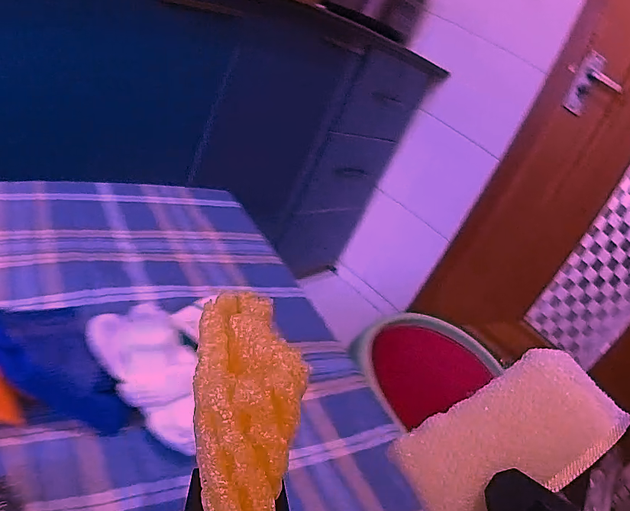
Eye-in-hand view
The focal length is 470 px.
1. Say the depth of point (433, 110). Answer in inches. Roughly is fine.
53
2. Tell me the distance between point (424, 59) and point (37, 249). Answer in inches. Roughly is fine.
44
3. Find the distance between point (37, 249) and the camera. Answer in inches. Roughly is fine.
13
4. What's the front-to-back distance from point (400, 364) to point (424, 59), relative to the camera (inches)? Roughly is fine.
25
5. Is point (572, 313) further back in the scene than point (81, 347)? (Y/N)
Y
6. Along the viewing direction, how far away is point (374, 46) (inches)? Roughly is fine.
40
